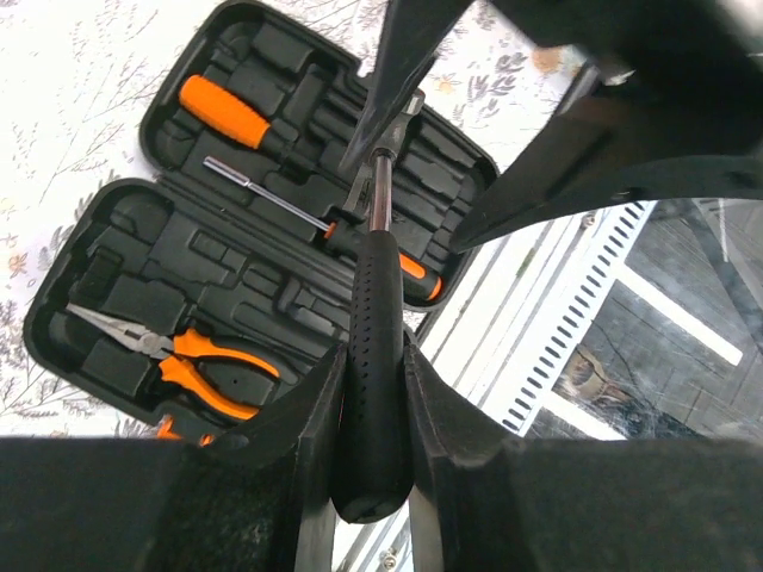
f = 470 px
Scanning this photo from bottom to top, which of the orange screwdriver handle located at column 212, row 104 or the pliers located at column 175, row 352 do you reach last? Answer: the orange screwdriver handle
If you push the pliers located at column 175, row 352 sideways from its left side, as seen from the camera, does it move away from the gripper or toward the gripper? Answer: toward the gripper
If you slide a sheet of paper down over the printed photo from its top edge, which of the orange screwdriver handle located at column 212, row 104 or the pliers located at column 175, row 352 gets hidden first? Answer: the orange screwdriver handle
